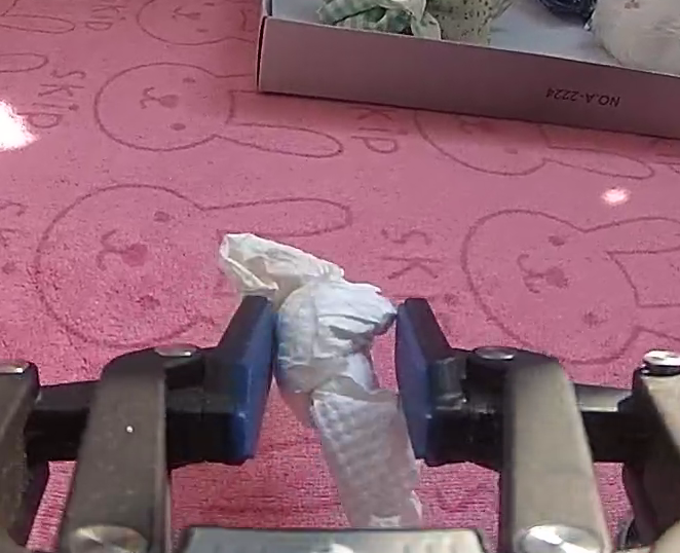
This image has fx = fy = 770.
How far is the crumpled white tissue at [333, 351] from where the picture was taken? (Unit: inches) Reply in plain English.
Looking through the camera, the crumpled white tissue at [333, 351] is about 5.4 inches away.
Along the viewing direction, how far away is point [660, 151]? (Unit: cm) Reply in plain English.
Point [660, 151] lies at roughly 34.1 centimetres from the camera.
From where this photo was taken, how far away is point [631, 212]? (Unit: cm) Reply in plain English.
Seen from the camera, point [631, 212] lies at a depth of 29.8 centimetres.
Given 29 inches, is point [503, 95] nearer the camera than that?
Yes.
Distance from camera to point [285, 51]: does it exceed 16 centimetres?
Yes.
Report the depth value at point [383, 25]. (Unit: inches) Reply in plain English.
Point [383, 25] lies at roughly 14.7 inches from the camera.
